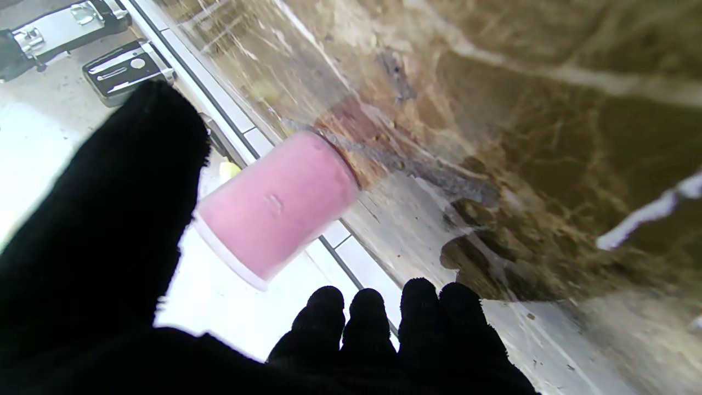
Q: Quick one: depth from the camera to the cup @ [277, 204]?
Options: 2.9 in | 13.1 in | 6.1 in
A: 6.1 in
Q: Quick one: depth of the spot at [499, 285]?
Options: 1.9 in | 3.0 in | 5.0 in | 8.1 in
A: 5.0 in
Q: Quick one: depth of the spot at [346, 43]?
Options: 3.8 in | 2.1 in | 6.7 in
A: 3.8 in
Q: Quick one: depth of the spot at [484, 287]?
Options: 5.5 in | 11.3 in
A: 5.5 in
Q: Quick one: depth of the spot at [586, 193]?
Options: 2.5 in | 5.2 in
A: 2.5 in
